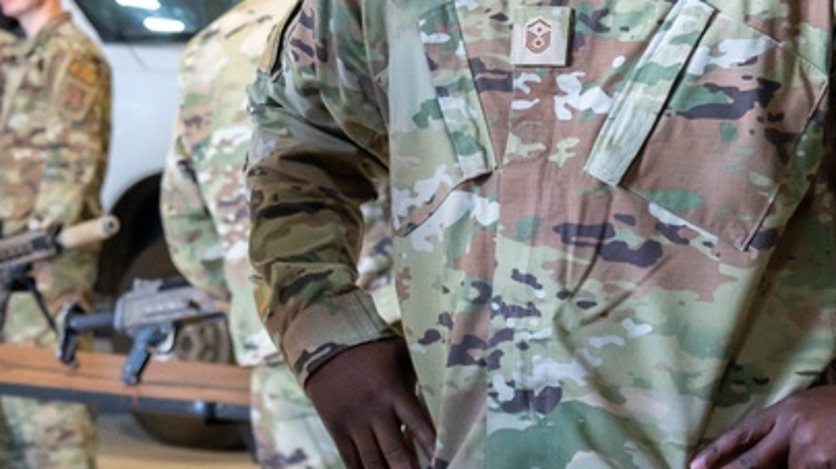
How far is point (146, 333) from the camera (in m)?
5.926
